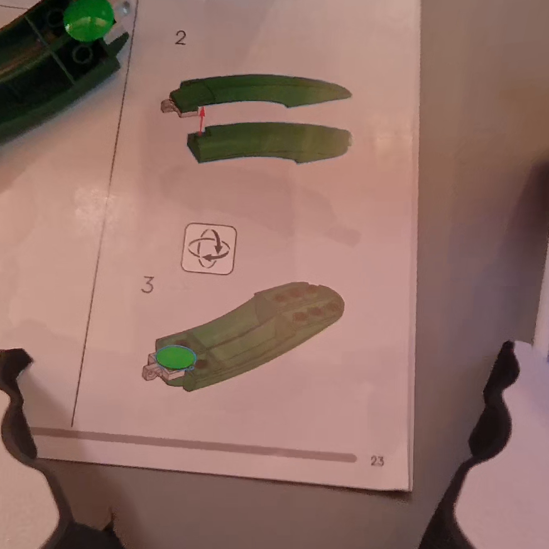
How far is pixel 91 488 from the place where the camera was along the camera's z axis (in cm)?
11.5

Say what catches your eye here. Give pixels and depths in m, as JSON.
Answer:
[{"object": "open instruction booklet", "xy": [273, 204], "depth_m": 0.149}, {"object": "bright green round stud", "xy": [89, 16], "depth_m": 0.154}]

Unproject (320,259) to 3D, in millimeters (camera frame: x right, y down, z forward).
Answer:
(14, -3, 143)

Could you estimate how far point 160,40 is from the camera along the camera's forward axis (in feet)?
0.56

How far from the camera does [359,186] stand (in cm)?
15.3

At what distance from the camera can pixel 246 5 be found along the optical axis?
0.18m

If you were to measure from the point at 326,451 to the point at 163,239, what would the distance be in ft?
0.27

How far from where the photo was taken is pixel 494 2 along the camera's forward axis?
0.18 metres

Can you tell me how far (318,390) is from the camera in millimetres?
127

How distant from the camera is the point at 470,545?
6.1cm

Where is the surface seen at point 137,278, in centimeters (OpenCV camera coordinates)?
(-4.2, 0.3, 13.8)

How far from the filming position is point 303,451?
120mm
